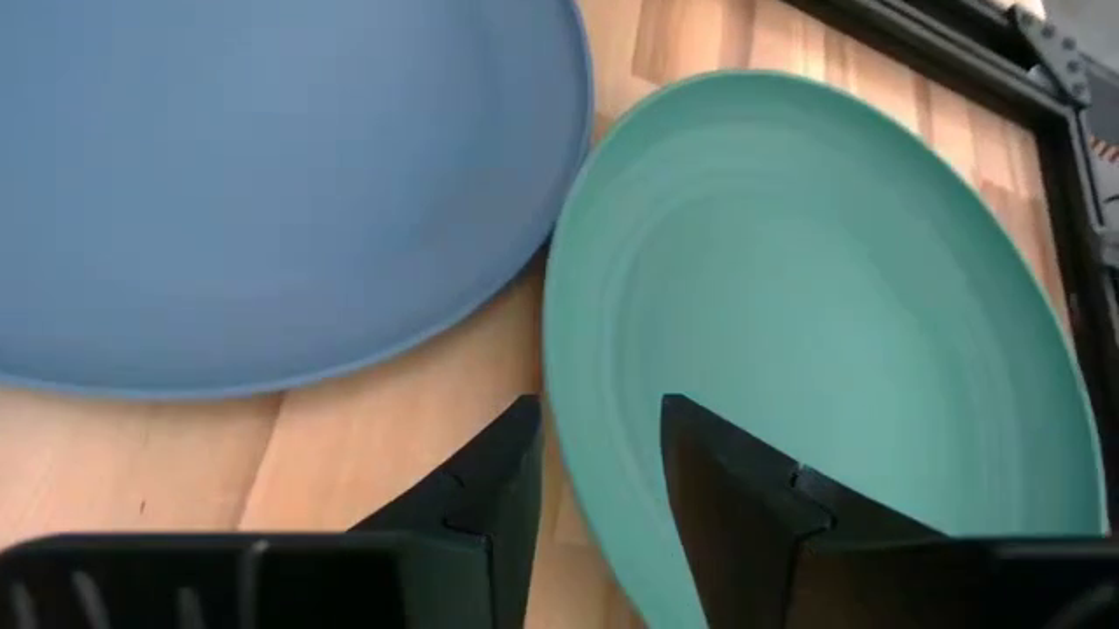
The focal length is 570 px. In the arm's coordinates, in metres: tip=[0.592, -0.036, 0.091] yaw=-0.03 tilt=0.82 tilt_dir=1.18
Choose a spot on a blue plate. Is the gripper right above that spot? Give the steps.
Blue plate: at (289, 163)
Where the gripper would land: (494, 469)
Offset right in the image ~ -0.077 m
Offset up in the image ~ 0.093 m
Image right, in the arm's axes = (cos(yaw), sin(yaw)) = (cos(-0.03), sin(-0.03)) = (1.000, -0.030)
Image up, in the arm's axes = (-sin(yaw), cos(yaw)) = (0.030, 1.000)
Move = offset right * image right + offset up * image up = -0.077 * (1.000, -0.030) + 0.093 * (0.030, 1.000) = (-0.074, 0.095) m
Goal = tip + move = (0.592, -0.036) + (-0.074, 0.095) = (0.518, 0.059) m
Length of the move = sqrt((-0.074)**2 + 0.095**2) = 0.120 m
Lined up (within 0.02 m)? 0.120 >= 0.02, so no
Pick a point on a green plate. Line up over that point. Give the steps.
Green plate: at (791, 280)
Where the gripper would land: (494, 469)
Offset right in the image ~ 0.133 m
Offset up in the image ~ 0.089 m
Image right, in the arm's axes = (cos(yaw), sin(yaw)) = (cos(-0.03), sin(-0.03)) = (1.000, -0.030)
Image up, in the arm's axes = (-sin(yaw), cos(yaw)) = (0.030, 1.000)
Move = offset right * image right + offset up * image up = 0.133 * (1.000, -0.030) + 0.089 * (0.030, 1.000) = (0.136, 0.085) m
Goal = tip + move = (0.592, -0.036) + (0.136, 0.085) = (0.728, 0.049) m
Length of the move = sqrt(0.136**2 + 0.085**2) = 0.160 m
Lined up to begin with (within 0.02 m)? 0.160 >= 0.02, so no
